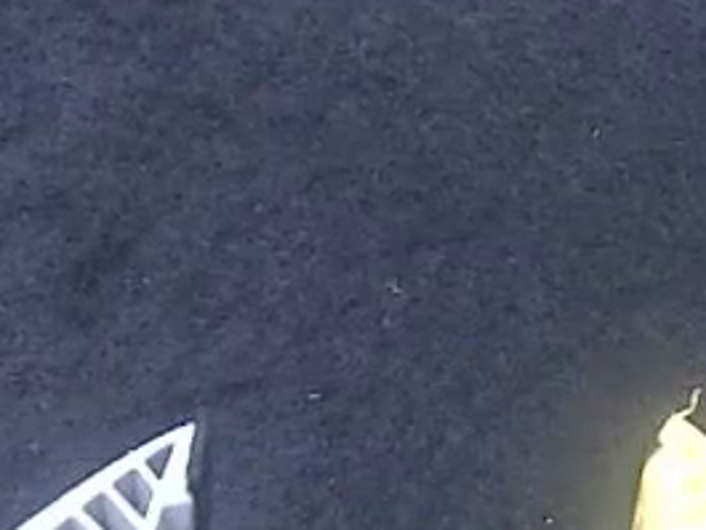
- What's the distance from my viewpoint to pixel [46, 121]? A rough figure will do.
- 8 inches
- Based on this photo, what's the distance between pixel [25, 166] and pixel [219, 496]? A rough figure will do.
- 3 inches
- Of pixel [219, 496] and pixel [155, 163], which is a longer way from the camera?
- Pixel [155, 163]
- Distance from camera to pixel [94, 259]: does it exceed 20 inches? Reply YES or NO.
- NO
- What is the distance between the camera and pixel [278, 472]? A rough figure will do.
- 7 inches
